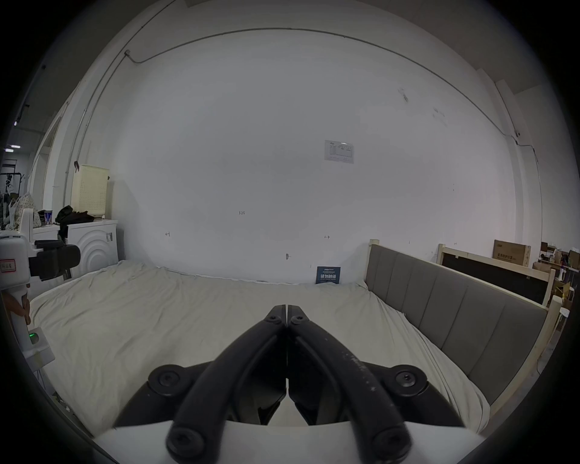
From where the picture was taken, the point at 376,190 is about 117.6 cm away.
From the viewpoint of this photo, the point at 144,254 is 116.2 cm away.
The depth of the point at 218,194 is 114.3 cm.
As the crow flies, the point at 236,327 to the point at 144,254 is 124.8 cm.
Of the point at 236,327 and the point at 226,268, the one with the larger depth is the point at 226,268.
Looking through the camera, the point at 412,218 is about 119.8 cm away.
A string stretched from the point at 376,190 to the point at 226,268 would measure 126.7 cm.
